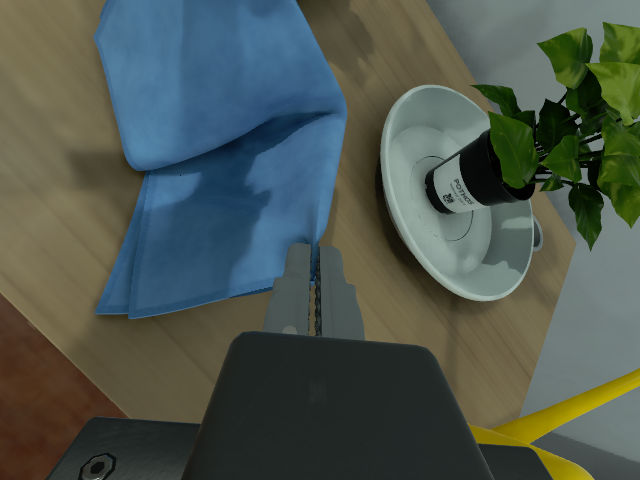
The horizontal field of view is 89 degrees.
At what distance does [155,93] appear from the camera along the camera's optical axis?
0.651ft

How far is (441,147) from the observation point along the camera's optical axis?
16.63 inches

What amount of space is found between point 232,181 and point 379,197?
0.17 m

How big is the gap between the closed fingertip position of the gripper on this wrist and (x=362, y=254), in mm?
159

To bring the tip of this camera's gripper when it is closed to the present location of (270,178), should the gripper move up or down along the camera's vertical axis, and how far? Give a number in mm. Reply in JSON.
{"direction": "up", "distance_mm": 53}

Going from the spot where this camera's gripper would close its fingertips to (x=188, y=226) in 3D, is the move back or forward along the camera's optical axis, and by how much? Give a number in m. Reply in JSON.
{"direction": "forward", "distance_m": 0.047}

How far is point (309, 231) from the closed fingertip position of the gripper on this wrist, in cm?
1.5

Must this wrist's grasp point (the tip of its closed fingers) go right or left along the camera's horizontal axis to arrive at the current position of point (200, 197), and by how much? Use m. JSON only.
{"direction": "left", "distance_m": 0.082}

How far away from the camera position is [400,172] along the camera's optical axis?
372mm

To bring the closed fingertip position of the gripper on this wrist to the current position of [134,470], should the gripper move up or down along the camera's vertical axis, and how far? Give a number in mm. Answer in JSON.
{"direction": "down", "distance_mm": 25}

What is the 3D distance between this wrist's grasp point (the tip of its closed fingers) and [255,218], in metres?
0.05

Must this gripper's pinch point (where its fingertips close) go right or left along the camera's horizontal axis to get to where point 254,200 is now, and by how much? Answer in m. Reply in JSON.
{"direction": "left", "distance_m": 0.041}

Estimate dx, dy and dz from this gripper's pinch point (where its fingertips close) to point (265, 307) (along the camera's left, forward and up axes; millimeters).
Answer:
(40, 91, -44)

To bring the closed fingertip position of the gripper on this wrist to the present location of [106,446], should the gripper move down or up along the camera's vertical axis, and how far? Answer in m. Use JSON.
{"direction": "down", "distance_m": 0.023}

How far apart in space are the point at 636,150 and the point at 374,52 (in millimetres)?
283

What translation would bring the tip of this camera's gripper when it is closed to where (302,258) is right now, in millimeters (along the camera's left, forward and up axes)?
(5, -21, 2)

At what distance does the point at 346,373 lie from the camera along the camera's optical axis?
0.04 m

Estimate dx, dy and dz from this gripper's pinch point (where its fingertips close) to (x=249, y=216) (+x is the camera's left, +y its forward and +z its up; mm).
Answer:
(39, 28, 24)

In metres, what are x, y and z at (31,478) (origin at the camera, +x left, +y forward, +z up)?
(0.614, 0.693, -0.508)

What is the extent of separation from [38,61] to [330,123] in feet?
0.65
